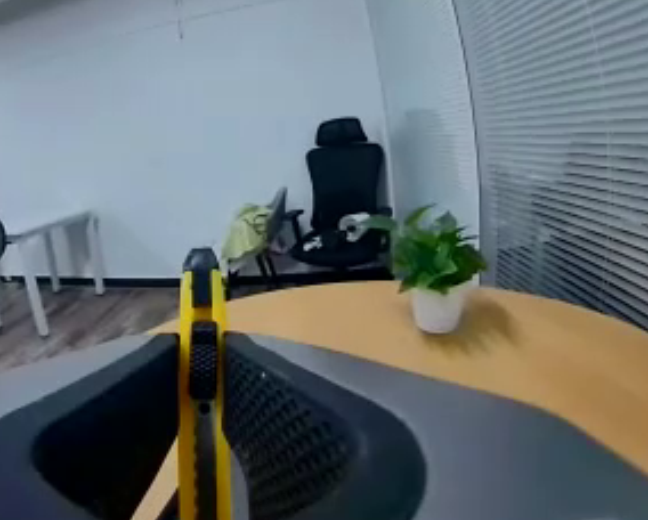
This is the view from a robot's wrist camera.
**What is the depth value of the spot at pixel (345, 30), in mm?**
I'd estimate 2097 mm.

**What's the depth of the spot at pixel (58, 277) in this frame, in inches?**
That's 100.7 in.

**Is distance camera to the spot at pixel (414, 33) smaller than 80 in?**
Yes.

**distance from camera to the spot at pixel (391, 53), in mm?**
I'd say 1714 mm.

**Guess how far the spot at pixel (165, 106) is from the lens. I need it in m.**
Roughly 2.178 m from the viewpoint.

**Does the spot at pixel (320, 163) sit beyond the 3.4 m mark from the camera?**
No.

